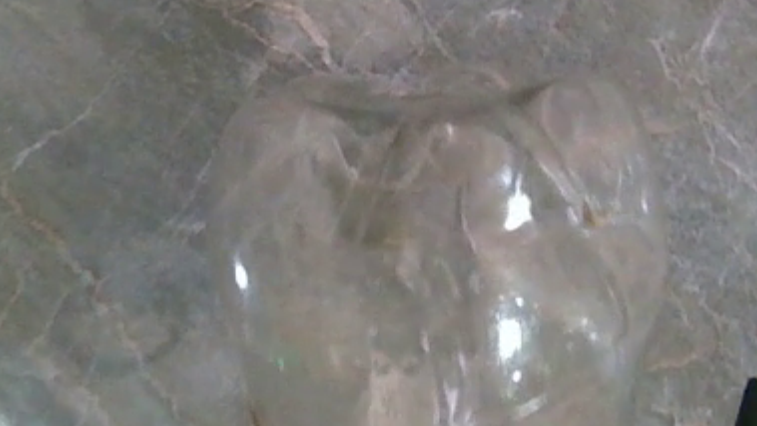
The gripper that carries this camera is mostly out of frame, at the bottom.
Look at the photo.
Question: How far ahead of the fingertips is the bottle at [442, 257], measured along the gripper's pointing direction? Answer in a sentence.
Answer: Ignoring sideways offset, the bottle is ahead of the fingertips along the gripper's axis by 1.5 inches.

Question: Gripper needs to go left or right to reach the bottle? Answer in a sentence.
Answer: Relative to my fingers, the bottle is on my right.

